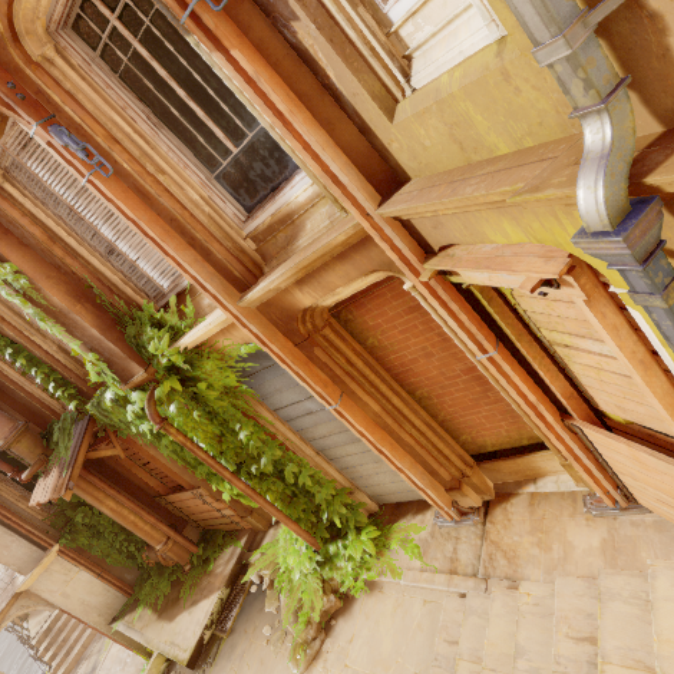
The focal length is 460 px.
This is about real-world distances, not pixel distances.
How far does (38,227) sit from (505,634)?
24.4ft

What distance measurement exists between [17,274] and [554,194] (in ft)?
21.4

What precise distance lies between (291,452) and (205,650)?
188 inches

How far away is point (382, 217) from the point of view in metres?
3.94

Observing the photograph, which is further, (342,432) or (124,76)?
(342,432)

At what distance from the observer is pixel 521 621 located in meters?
4.90

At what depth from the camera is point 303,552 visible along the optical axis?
8.43 meters

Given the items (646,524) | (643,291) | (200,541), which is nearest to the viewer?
(643,291)

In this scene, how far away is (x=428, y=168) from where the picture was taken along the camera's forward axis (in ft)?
11.4

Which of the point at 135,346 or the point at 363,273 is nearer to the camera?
the point at 363,273

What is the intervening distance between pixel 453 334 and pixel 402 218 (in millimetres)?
1690

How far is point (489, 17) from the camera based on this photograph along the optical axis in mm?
2266

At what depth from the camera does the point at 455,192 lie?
9.50 ft

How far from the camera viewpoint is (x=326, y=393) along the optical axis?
591 cm

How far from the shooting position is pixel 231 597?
9.60 m

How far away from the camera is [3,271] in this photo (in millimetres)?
5874

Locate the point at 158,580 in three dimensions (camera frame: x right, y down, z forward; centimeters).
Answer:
(-452, 607, 1161)

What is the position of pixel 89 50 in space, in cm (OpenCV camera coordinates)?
(-249, -288, 429)

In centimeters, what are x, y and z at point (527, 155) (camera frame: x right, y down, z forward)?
(103, -100, 254)

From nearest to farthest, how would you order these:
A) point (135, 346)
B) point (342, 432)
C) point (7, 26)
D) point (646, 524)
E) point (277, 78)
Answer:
point (277, 78)
point (7, 26)
point (646, 524)
point (135, 346)
point (342, 432)

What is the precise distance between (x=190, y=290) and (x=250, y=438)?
2580 mm

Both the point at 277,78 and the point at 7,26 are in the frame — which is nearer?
the point at 277,78

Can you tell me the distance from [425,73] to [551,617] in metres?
4.98
